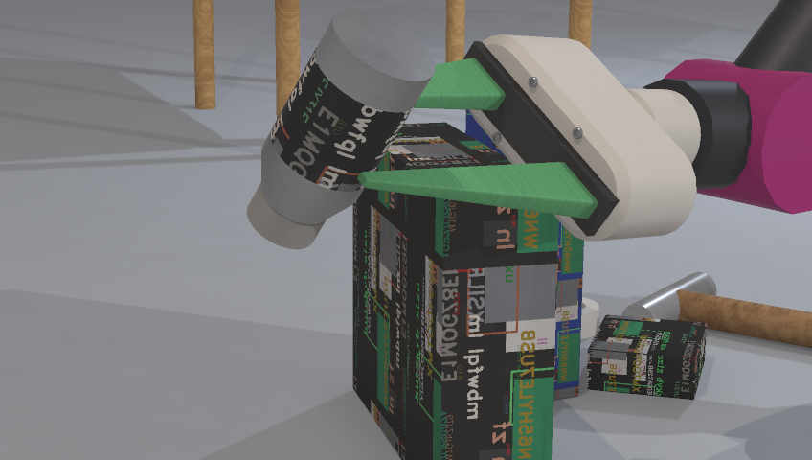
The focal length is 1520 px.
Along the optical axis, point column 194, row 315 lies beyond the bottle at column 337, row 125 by 58.7 cm.
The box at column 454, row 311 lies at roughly 77.0 cm from the camera.
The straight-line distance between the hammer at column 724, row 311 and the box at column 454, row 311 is 38.9 cm.
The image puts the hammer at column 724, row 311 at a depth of 109.9 cm.
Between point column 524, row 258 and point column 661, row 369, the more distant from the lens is point column 661, row 369.
